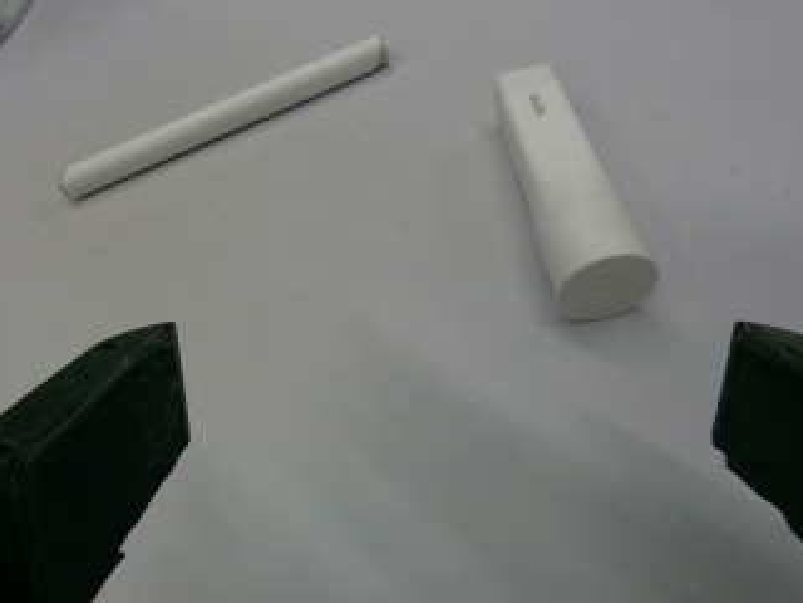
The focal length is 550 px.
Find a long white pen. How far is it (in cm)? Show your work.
Location: (224, 116)
Edges: (61, 188), (386, 48)
Span in pixels = √((386 − 61)² + (188 − 48)²) = 354 px
Actual span ≈ 14.6 cm
Distance from the camera = focal length × actual span ÷ span in pixels = 550 × 14.6 ÷ 354 = 22.7 cm
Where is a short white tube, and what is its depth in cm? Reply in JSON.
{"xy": [578, 189], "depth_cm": 14.1}
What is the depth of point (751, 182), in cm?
15.9
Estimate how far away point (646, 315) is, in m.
0.141
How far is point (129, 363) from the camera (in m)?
0.075
